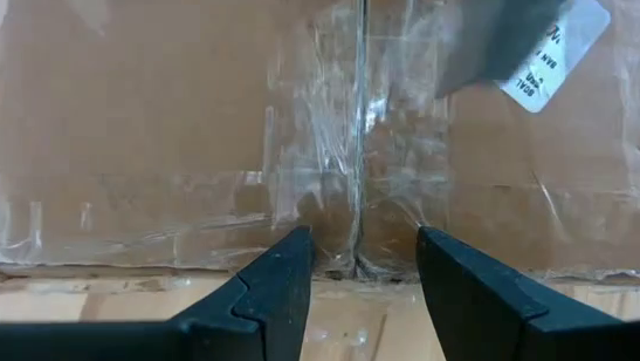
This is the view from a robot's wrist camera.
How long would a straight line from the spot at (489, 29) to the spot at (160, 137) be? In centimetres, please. 13.5 centimeters.
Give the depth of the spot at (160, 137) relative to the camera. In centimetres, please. 13.9 centimeters.
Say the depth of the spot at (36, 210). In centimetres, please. 13.6 centimeters.
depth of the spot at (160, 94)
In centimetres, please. 14.1 centimeters.
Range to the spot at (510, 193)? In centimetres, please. 14.1 centimeters.
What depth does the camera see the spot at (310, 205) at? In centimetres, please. 13.6 centimeters.
